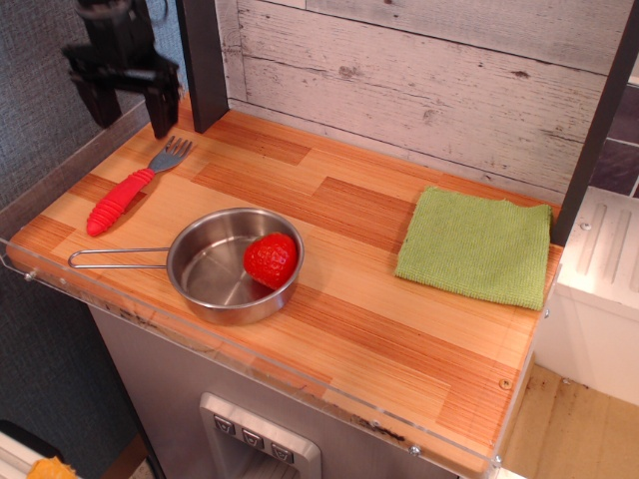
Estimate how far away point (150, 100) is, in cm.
47.8
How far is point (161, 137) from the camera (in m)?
0.506
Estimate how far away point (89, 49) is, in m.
0.487
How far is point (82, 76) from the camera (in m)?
0.487
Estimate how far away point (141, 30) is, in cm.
47.3
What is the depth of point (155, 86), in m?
0.474
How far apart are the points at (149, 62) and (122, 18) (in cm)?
3.7
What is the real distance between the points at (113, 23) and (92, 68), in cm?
6.7
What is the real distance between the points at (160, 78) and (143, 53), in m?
0.026
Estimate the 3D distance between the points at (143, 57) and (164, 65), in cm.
2.2
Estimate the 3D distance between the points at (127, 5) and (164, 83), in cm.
6.1
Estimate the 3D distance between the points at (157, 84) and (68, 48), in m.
0.083
